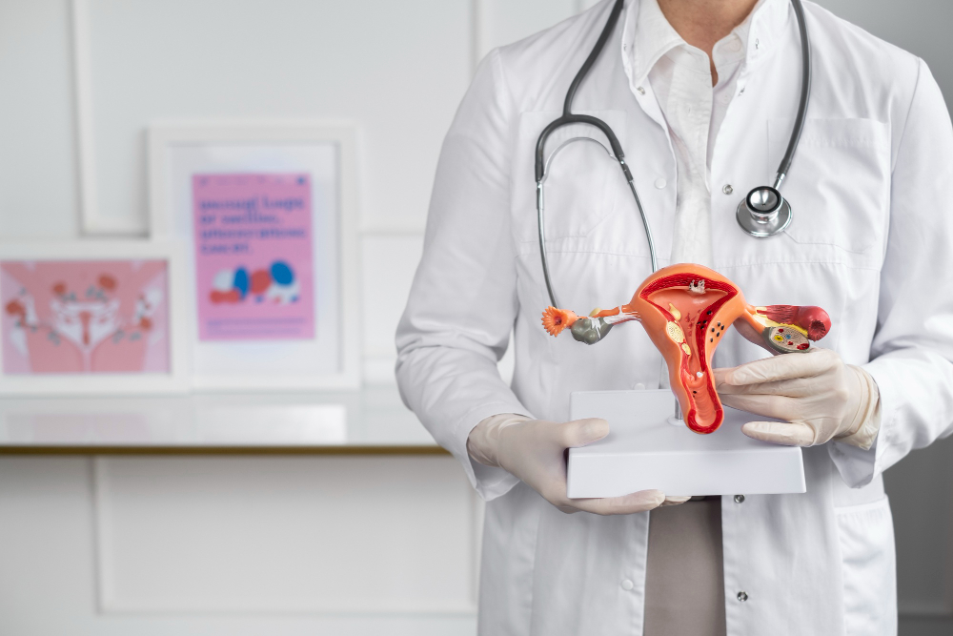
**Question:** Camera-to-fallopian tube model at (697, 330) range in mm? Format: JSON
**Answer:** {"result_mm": 809}

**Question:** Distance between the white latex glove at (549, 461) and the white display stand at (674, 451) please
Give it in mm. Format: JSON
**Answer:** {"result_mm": 99}

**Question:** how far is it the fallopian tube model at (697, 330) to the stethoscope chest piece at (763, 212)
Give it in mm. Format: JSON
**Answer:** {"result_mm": 136}

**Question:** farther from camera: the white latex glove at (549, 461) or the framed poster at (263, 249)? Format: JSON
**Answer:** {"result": "framed poster"}

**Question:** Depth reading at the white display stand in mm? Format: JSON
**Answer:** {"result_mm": 790}

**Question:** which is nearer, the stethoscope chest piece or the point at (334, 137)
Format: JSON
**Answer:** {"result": "stethoscope chest piece"}

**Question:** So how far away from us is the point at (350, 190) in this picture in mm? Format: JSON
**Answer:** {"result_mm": 1652}

